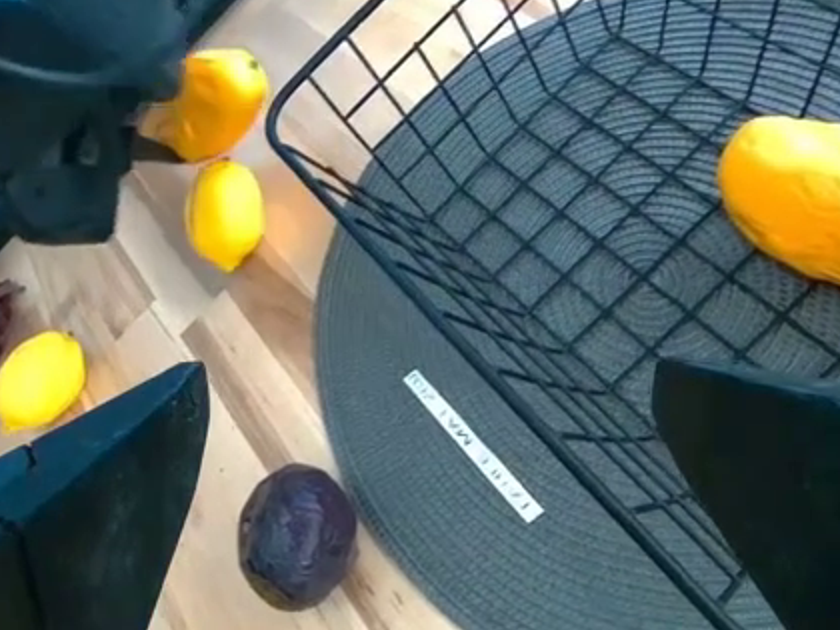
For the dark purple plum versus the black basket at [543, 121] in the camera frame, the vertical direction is down.
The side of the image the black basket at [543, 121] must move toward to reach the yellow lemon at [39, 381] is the left.
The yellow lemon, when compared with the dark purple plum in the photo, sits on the left.
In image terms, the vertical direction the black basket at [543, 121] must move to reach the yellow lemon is down.
